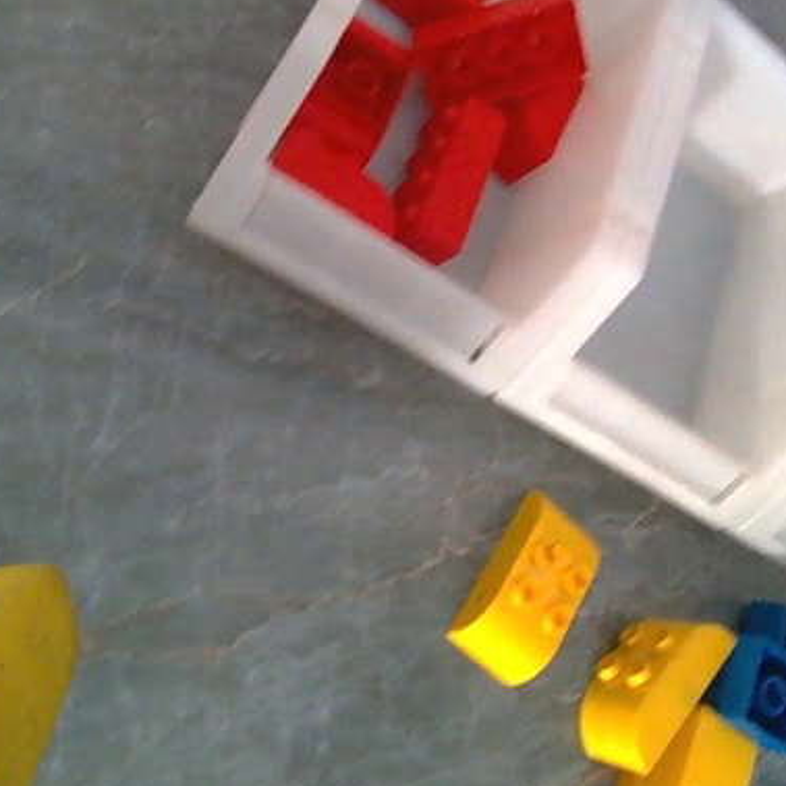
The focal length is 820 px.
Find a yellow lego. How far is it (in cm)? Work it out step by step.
Pixel: (513, 625)
Edge pixels: (486, 668), (572, 522)
Size in pixels = sqrt((572 - 486)^2 + (668 - 522)^2) = 169 px
Physical size ≈ 6.1 cm
Distance = focal length * physical size / size in pixels = 820 * 6.1 / 169 = 29.6 cm
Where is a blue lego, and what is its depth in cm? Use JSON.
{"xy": [762, 697], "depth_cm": 30.2}
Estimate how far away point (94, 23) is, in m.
0.279
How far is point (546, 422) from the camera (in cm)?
29.7
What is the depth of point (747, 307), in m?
0.378
